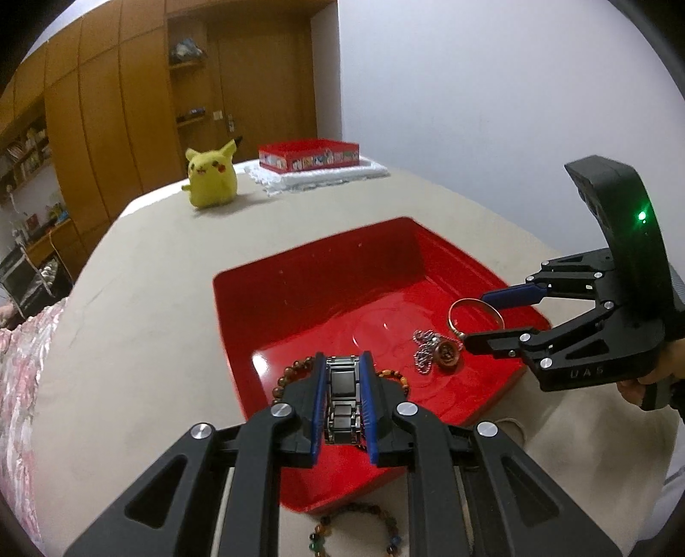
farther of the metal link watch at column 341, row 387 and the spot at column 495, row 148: The spot at column 495, row 148.
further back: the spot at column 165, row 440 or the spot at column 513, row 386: The spot at column 513, row 386.
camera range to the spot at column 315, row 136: 95.1 inches.
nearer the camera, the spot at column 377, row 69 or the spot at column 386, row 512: The spot at column 386, row 512.
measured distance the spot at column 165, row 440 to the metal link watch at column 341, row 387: 7.8 inches.
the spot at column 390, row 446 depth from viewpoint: 2.5 inches.
